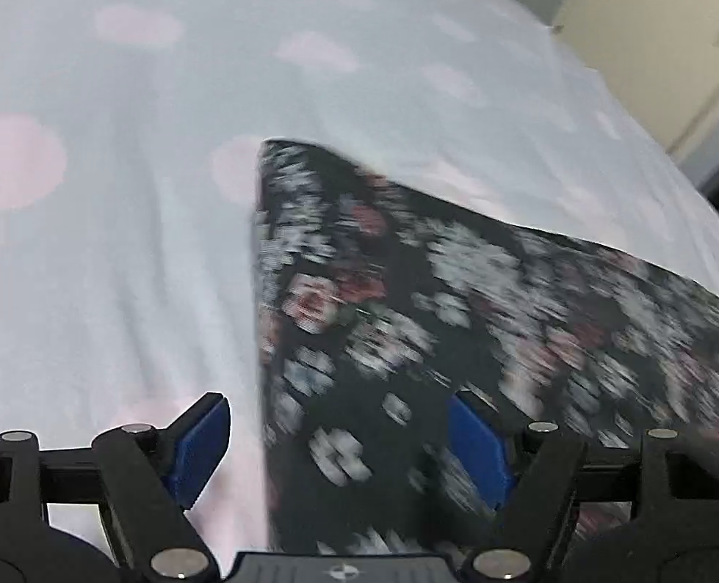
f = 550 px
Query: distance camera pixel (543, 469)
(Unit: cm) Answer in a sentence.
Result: The picture puts pixel (543, 469) at a depth of 8.7 centimeters.
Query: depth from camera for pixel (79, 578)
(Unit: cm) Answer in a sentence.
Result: From the lens, pixel (79, 578) is about 5.4 centimeters away.
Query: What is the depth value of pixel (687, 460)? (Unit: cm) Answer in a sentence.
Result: The z-distance from the camera to pixel (687, 460) is 8.4 centimeters.
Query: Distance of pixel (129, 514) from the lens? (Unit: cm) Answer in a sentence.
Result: The estimated depth of pixel (129, 514) from the camera is 7.2 centimeters.
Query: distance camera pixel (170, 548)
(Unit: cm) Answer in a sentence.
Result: The distance from the camera to pixel (170, 548) is 6.5 centimeters.
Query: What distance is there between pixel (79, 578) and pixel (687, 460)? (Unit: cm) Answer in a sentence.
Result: Pixel (79, 578) and pixel (687, 460) sit about 9.8 centimeters from each other.
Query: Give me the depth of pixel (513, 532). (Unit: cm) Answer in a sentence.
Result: Looking through the camera, pixel (513, 532) is about 7.0 centimeters away.
